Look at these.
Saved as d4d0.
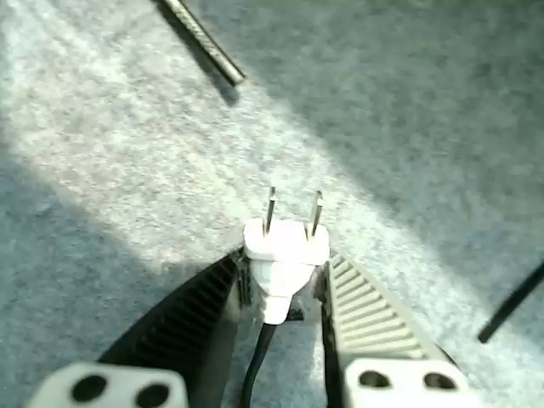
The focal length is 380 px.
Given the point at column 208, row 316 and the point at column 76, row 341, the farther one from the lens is the point at column 76, row 341.
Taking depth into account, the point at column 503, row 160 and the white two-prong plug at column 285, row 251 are 10 cm apart.
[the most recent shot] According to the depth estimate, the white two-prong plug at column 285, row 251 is 11 cm from the camera.
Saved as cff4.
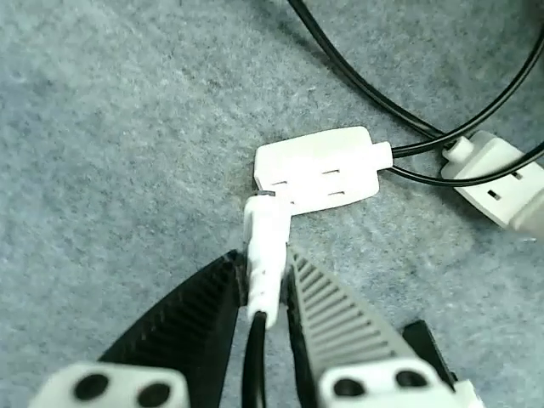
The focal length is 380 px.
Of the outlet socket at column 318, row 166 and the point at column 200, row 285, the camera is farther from the outlet socket at column 318, row 166.
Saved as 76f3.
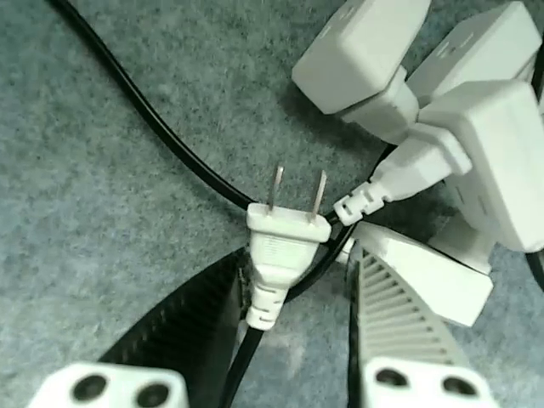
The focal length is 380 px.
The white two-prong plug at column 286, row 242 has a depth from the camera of 12 cm.
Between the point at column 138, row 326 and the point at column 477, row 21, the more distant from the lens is the point at column 477, row 21.
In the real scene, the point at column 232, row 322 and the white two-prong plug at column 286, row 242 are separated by 3 cm, point to point.
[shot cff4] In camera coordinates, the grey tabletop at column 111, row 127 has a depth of 17 cm.
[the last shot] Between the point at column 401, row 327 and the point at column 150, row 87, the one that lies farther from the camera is the point at column 150, row 87.
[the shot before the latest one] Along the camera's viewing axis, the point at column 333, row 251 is 20 cm out.
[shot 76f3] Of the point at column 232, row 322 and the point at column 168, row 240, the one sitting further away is the point at column 168, row 240.
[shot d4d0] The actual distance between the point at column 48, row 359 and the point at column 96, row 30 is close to 13 cm.
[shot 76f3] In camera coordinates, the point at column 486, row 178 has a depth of 11 cm.
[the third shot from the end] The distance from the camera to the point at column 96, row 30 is 12 cm.
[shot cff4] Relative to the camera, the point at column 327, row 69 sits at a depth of 17 cm.
